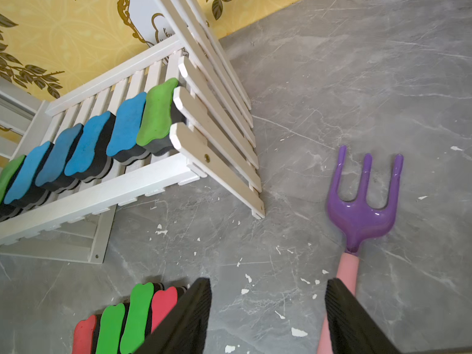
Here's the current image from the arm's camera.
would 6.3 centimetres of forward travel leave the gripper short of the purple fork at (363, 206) yes
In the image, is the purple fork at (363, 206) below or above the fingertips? above
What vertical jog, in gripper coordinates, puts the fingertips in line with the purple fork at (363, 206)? down by 1.9 inches
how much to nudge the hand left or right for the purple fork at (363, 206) right by 4.4 inches
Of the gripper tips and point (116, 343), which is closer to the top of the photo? the gripper tips
